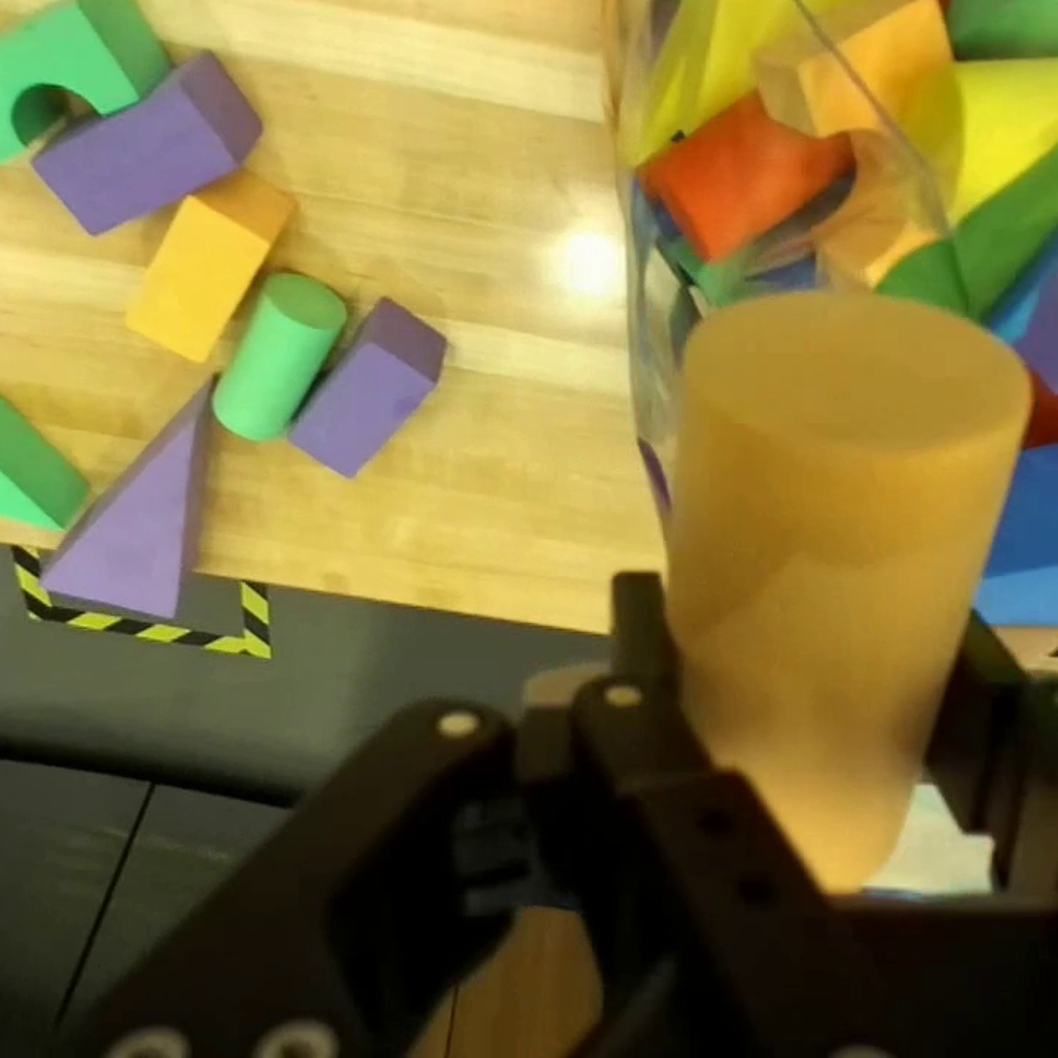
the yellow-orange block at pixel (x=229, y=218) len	84 mm
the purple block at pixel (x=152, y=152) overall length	82 mm
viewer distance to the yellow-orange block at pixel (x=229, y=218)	434 mm
